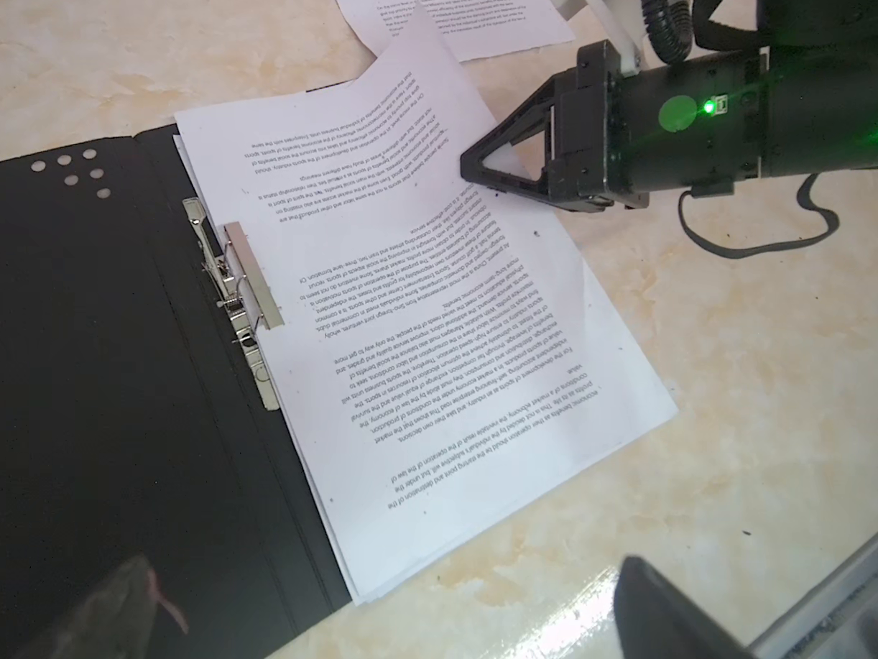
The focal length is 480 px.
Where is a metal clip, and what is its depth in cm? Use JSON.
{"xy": [231, 302], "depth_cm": 29.4}
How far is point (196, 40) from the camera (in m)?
0.381
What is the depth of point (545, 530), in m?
0.281
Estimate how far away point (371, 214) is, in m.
0.340
